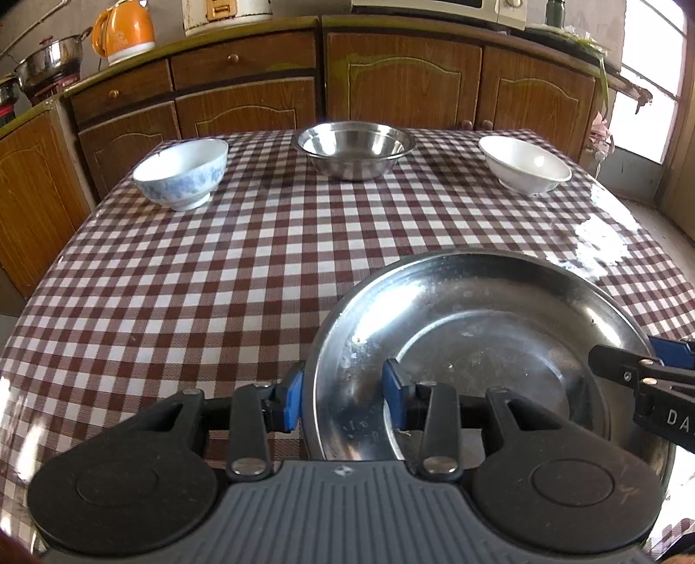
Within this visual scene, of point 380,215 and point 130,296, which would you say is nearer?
point 130,296

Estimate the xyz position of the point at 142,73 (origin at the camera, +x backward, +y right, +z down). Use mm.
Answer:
(-559, -525, -571)

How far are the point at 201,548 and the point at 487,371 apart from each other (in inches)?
6.49

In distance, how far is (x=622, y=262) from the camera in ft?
0.97

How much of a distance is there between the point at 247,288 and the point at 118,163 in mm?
834

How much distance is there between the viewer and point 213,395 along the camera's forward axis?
0.20 meters

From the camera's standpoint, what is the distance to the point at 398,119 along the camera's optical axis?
2.293 feet

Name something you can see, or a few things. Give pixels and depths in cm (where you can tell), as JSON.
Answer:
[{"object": "blue-patterned bowl", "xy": [183, 174], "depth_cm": 30.3}, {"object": "steel bowl", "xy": [355, 148], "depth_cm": 46.1}, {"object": "white bowl", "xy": [526, 163], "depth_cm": 43.7}, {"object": "steel plate", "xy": [487, 348], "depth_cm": 17.5}, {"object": "orange kettle", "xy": [124, 31]}, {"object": "checked tablecloth", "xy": [261, 261], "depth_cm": 30.0}]

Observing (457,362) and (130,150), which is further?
(130,150)

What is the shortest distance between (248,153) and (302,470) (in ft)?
1.74

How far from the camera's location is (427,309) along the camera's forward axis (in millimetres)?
188

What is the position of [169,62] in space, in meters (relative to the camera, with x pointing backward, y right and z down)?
(-0.556, -0.441, -0.579)

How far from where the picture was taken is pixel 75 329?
0.23 m

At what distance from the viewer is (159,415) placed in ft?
0.25

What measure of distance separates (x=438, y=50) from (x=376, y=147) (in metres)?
0.40

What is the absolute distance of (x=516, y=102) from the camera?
0.64 meters

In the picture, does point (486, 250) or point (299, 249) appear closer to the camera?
point (486, 250)

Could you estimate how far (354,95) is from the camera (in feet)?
2.16
